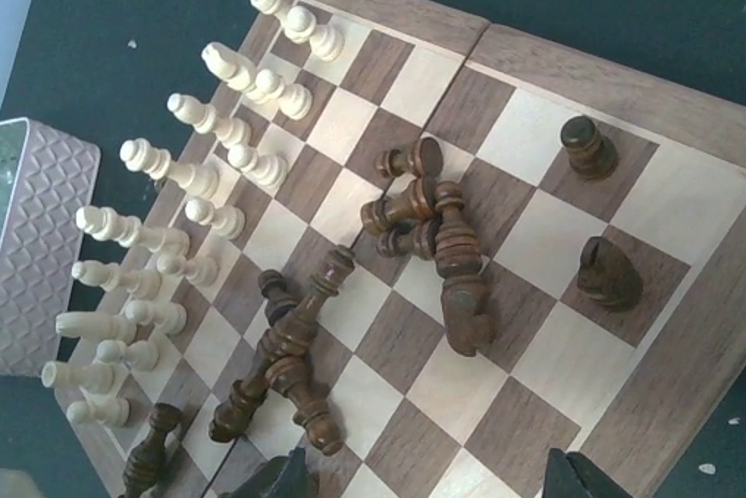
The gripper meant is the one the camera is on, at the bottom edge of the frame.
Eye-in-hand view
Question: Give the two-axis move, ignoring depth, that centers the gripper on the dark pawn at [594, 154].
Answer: Needs 5.4 centimeters right and 2.9 centimeters up to point at the dark pawn at [594, 154].

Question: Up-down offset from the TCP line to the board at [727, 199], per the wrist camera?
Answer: The board is 1.9 centimeters up.

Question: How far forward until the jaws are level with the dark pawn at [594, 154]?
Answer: 11.4 centimeters from the fingertips.

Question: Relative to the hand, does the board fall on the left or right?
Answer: The board? right.

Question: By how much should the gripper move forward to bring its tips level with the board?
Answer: 9.9 centimeters more.

